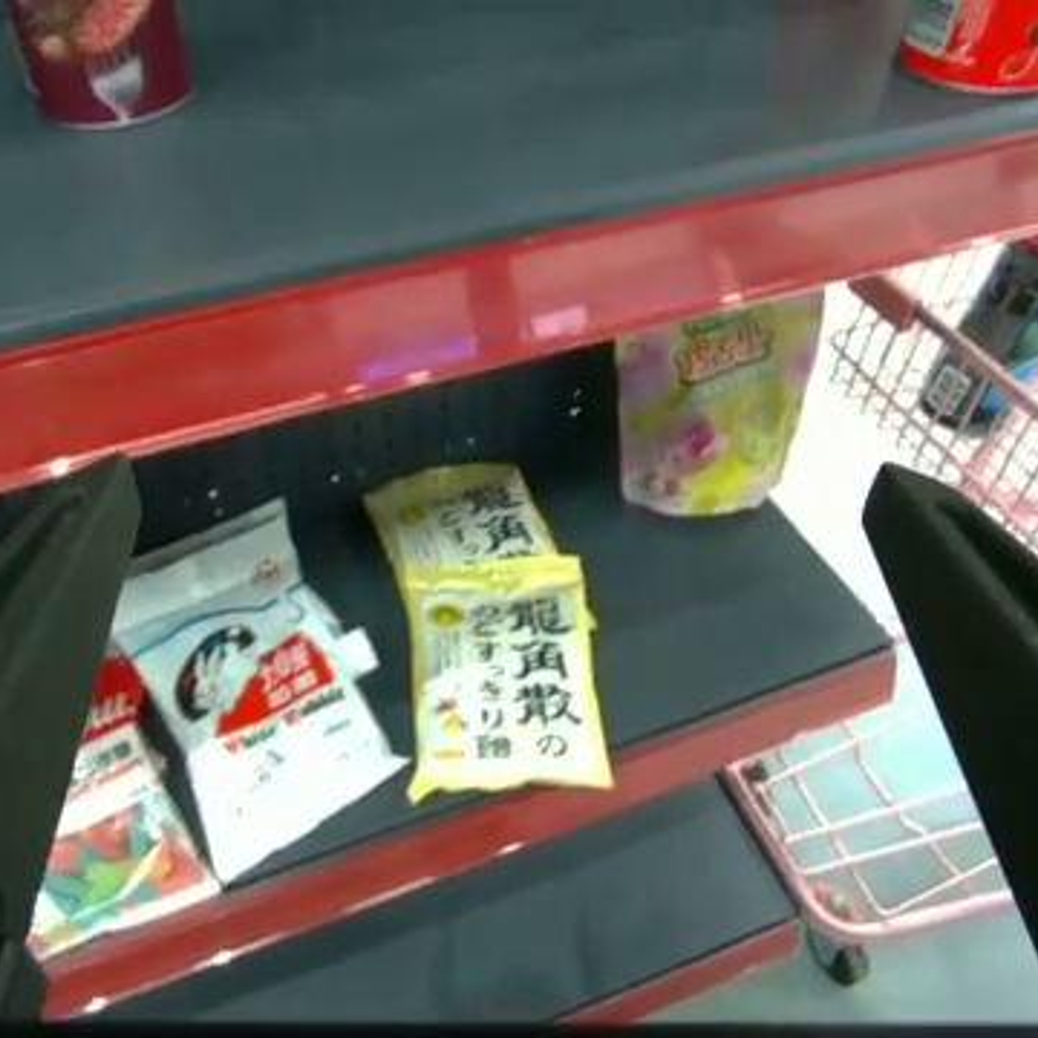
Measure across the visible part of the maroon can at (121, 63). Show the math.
Physical size ≈ 6.1 cm
Opposite edges: (27, 63), (185, 63)
Size in pixels = 185 - 27 = 158 px
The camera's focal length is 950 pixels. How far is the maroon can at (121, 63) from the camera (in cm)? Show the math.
Depth = focal length × physical size / size in pixels = 950 × 6.1 / 158 = 36.7 cm
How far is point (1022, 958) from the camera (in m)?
1.038
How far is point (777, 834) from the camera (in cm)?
96.7
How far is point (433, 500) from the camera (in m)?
0.768
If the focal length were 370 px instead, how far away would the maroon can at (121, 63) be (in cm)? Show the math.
Depth = focal length × physical size / size in pixels = 370 × 6.1 / 158 = 14.3 cm
